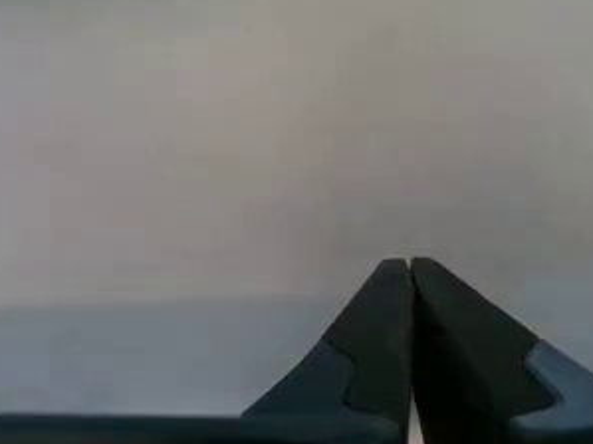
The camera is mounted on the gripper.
Input: How far into the scene is the spot at pixel (352, 6), counting from the camera?
Output: 0.113 metres
Input: How far into the scene is the spot at pixel (110, 213), counting from the camera?
Output: 0.128 metres
Input: How far into the scene is the spot at pixel (550, 185), counting from the camera?
Output: 0.115 metres
Input: How far into the scene is the spot at pixel (492, 403), counting from the camera?
Output: 0.062 metres
Input: How far into the scene is the spot at pixel (185, 252), counting from the camera?
Output: 0.128 metres
Input: How far into the scene is the spot at pixel (556, 238), counting from the camera?
Output: 0.117 metres
Input: Along the viewing direction, how far away is the spot at pixel (123, 355)?
Output: 0.135 metres
Input: How far is the spot at pixel (123, 355) located from the spot at pixel (550, 185)?
Output: 0.090 metres
